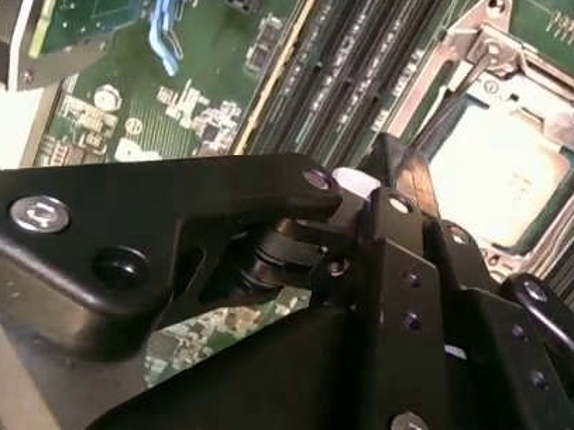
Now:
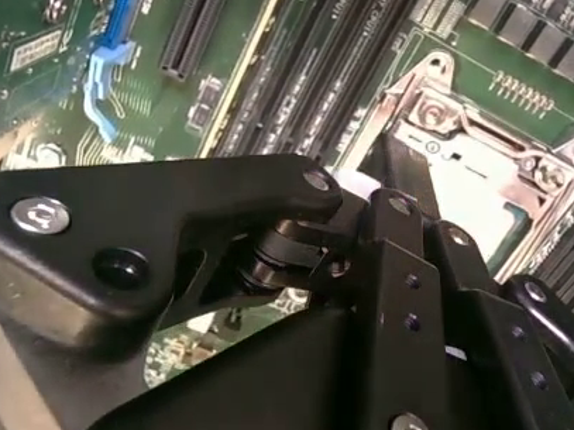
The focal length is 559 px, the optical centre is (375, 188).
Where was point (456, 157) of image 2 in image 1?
[514, 98]
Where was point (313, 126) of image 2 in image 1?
[371, 68]
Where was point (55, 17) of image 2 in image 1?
out of view
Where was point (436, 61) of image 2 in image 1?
[494, 1]
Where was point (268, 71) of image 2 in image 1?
[329, 9]
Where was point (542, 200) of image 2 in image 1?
out of view
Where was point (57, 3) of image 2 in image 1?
out of view
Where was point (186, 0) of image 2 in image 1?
out of view
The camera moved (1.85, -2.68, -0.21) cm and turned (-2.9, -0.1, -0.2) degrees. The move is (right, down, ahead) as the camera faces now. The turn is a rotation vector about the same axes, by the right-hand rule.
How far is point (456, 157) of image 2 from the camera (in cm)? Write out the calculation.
In image 1: (514, 98)
Lens distortion: small
Corrected for the turn = (514, 98) rotated by (2.9, 0.1, 0.2) degrees = (517, 69)
Shift in y = 69 − 157 = -88 px
Pixels from centre = 69 − 188 = -119 px
Depth = (focal length × move down − pixels from centre × move ahead) ÷ shift = (559 × (-2.68) − (-119) × (-0.21)) ÷ (-88) = (-1498.12 − 24.99) ÷ (-88) = -1523.11 ÷ (-88) = 17.3 cm
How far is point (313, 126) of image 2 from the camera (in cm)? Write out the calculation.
In image 1: (371, 68)
Lens distortion: small
Corrected for the turn = (371, 68) rotated by (2.9, 0.1, 0.2) degrees = (372, 38)
Shift in y = 38 − 126 = -88 px
Pixels from centre = 38 − 188 = -150 px
Depth = (focal length × move down − pixels from centre × move ahead) ÷ shift = (559 × (-2.68) − (-150) × (-0.21)) ÷ (-88) = (-1498.12 − 31.5) ÷ (-88) = -1529.62 ÷ (-88) = 17.4 cm
